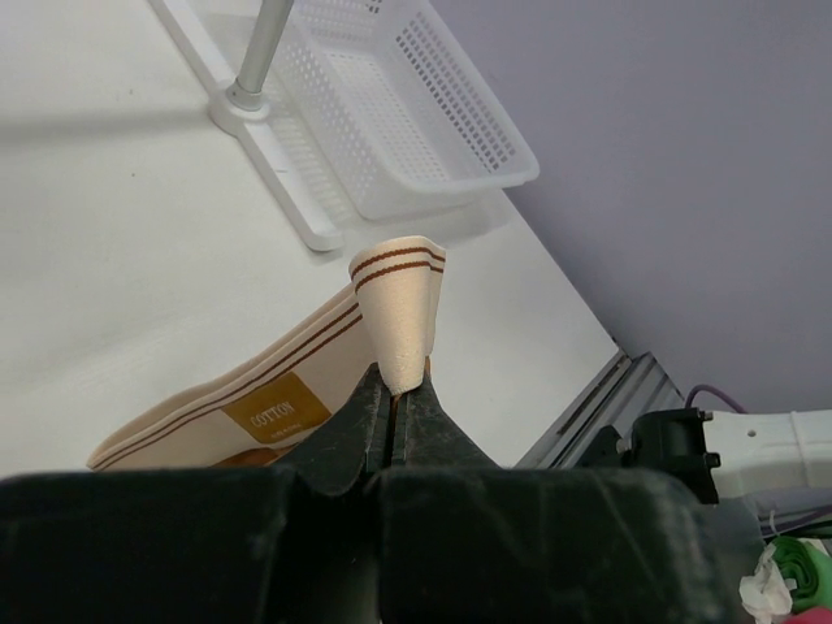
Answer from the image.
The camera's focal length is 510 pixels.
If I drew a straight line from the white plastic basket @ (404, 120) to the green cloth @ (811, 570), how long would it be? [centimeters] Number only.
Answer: 78.4
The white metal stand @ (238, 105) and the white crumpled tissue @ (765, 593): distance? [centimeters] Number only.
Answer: 82.1
